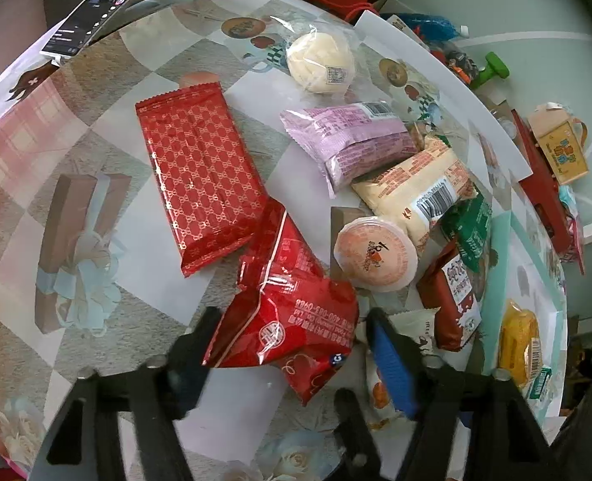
Q1. What's the distance between the spot at column 328, row 224 and the spot at column 154, row 271? I need it in metres. Leave out the unit.
A1. 0.104

Q2. which of the spot at column 433, row 81 and the spot at column 237, row 64 does the camera see from farther away
A2. spot at column 433, row 81

Q3. Estimate the distance from the camera to the spot at column 236, row 29. I need it in metres. Leave out the unit.
A3. 0.182

Q4. Depth estimate for the spot at column 328, row 224, please. I need it in metres. Leave out the unit.
A4. 0.158

Q5. How far is the spot at column 223, row 388 from me, looking through this camera? I need it in metres. Leave out the unit.
A5. 0.111

